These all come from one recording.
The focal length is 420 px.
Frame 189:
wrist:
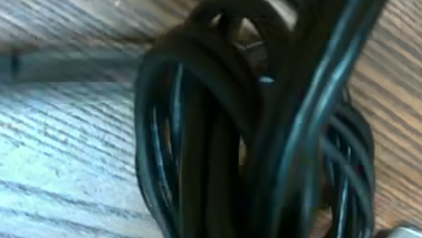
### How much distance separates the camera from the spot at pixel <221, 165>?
7.5 centimeters

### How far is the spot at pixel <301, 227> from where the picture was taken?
7.1 centimeters

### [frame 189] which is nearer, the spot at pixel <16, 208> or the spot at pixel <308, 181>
the spot at pixel <308, 181>

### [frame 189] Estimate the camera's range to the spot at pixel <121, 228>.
15.4 centimeters

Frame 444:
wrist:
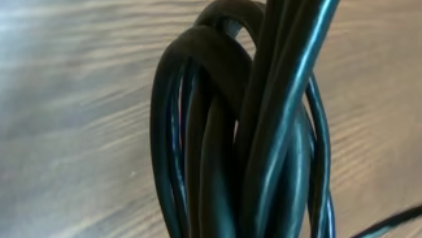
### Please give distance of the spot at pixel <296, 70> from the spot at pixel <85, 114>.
29.7 centimeters

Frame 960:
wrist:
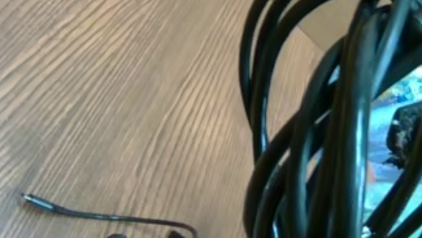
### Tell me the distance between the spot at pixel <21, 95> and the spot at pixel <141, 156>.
14.0 centimeters

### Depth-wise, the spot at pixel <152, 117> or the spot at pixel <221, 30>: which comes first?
the spot at pixel <152, 117>

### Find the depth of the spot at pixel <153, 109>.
53.0 centimeters

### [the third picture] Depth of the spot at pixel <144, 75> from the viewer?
54.3 centimeters

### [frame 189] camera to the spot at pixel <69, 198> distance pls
14.7 centimeters

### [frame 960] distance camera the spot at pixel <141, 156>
49.2 centimeters

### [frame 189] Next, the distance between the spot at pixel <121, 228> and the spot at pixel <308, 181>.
10.2 centimeters

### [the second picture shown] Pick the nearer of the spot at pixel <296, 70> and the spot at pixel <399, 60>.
the spot at pixel <296, 70>

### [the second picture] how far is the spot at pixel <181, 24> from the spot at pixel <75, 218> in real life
18.4 centimeters

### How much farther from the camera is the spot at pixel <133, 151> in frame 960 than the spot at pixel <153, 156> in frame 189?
37.3 centimeters

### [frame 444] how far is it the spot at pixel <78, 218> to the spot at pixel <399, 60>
44.5 centimeters

